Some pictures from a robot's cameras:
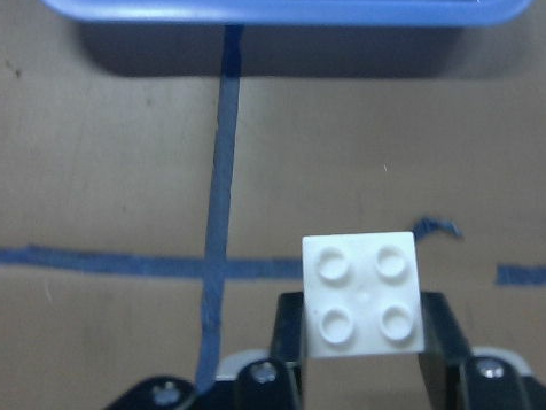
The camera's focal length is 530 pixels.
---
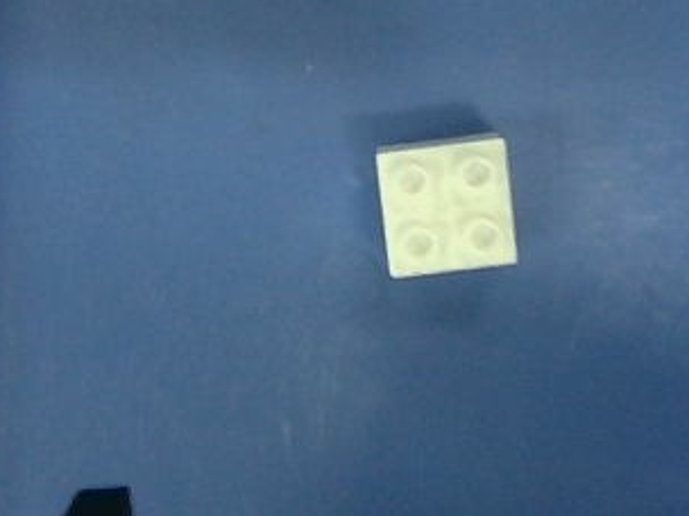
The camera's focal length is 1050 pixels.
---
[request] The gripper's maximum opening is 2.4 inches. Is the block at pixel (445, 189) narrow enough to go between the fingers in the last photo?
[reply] Yep.
